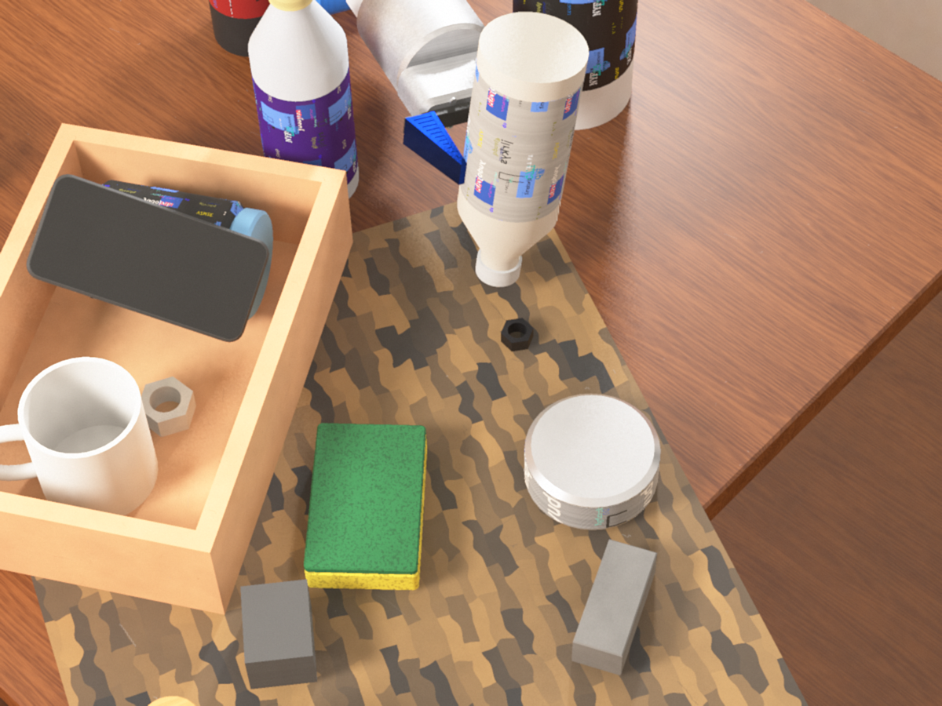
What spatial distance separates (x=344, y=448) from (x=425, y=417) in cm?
6.9

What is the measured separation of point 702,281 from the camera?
4.528ft

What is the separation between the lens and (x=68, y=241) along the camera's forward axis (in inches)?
49.84

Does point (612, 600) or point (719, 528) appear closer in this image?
point (612, 600)

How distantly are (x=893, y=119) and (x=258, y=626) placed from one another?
609 millimetres

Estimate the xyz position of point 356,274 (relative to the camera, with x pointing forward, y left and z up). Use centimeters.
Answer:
(138.7, 7.9, 5.4)

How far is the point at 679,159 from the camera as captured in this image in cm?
144.5

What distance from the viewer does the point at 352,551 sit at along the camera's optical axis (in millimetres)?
1229

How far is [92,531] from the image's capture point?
1.186m

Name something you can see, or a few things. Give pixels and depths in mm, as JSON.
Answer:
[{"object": "block", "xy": [278, 634], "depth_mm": 1187}, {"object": "bottle", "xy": [519, 136], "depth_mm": 1229}]

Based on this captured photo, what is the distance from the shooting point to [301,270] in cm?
129.4

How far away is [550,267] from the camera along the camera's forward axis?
1.388 metres

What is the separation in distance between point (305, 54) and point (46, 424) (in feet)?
0.950

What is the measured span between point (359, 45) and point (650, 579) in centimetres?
50.7

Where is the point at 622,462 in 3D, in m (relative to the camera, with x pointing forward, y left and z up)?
(1.252, -0.094, -0.068)

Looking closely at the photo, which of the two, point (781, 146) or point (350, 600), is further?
point (781, 146)

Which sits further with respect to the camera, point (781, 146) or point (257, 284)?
point (781, 146)

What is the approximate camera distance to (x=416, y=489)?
1.254m
